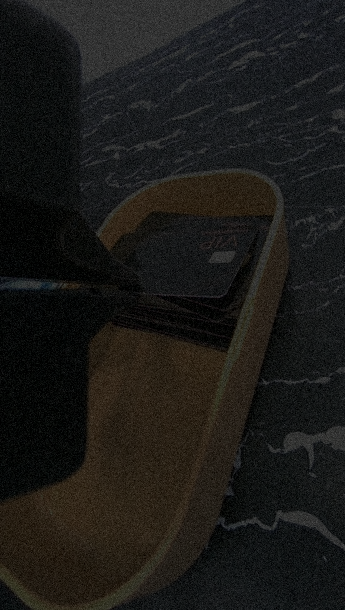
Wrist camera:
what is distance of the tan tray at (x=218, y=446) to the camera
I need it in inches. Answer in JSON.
{"answer_in": 4.1}

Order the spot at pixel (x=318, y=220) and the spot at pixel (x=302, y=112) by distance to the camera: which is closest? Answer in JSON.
{"answer": "spot at pixel (x=318, y=220)"}

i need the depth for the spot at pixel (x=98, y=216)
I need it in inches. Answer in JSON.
{"answer_in": 11.2}

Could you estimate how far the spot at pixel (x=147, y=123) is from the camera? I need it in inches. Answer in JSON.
{"answer_in": 14.6}

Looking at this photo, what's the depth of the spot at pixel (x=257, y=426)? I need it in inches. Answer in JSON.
{"answer_in": 5.1}

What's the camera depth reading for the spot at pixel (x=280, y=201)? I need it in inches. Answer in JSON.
{"answer_in": 5.5}

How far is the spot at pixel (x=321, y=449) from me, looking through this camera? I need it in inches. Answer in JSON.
{"answer_in": 4.5}

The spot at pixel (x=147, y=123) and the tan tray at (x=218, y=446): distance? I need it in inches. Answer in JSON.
{"answer_in": 14.9}

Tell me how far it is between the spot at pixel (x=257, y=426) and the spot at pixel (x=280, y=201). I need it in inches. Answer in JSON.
{"answer_in": 3.9}

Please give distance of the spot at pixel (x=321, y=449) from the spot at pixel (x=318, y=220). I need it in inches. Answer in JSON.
{"answer_in": 4.9}

